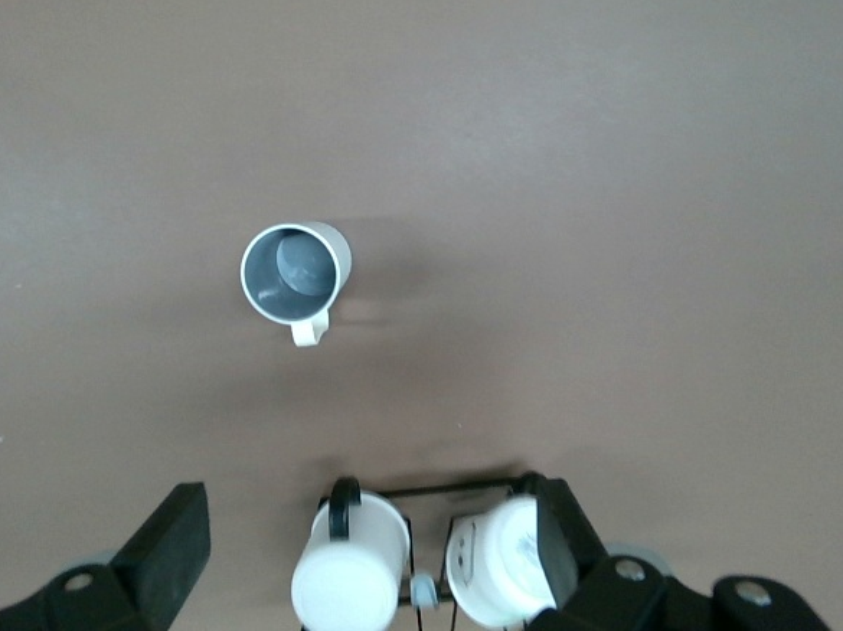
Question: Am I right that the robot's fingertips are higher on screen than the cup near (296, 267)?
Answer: No.

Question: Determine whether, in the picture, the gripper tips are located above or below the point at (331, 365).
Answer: The gripper tips appear below the point at (331, 365) in the picture.

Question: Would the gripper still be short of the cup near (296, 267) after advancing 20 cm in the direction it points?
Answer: yes

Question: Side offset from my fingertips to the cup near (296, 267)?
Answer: Around 9.7 cm left.

